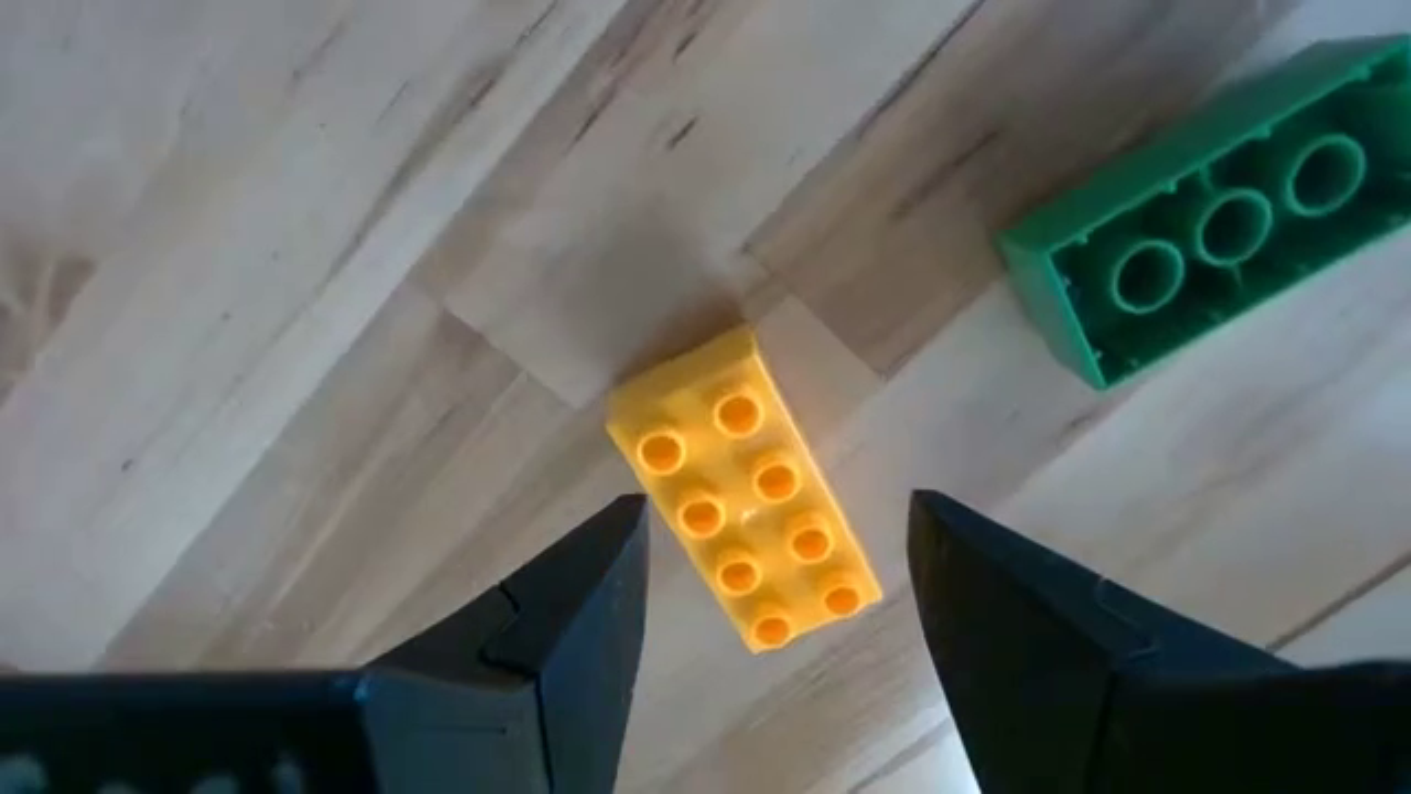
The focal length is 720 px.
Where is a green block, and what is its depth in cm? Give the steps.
Pixel: (1213, 210)
Edge pixels: (1187, 119), (1283, 290)
Span in the image = sqrt((1283 - 1187)^2 + (290 - 119)^2) = 196 px
Actual span ≈ 3.6 cm
Distance = focal length * actual span / span in the image = 720 * 3.6 / 196 = 13.2 cm
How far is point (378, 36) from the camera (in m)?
0.12
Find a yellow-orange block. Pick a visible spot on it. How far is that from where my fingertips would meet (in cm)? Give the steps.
Where the fingertips would meet: at (789, 520), depth ≈ 10.9 cm
Yellow-orange block: at (746, 490), depth ≈ 14.3 cm
Ahead = object depth - fingertip depth = 14.3 - 10.9 = 3.4 cm
Right of the fingertips ≈ -0.5 cm
Down from the fingertips ≈ 0.0 cm
Straight-line distance = sqrt(ahead^2 + right^2 + down^2) = sqrt(3.4^2 + (-0.5)^2 + 0.0^2) = 3.4 cm
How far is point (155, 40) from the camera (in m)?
0.12
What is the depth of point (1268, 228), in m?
0.12
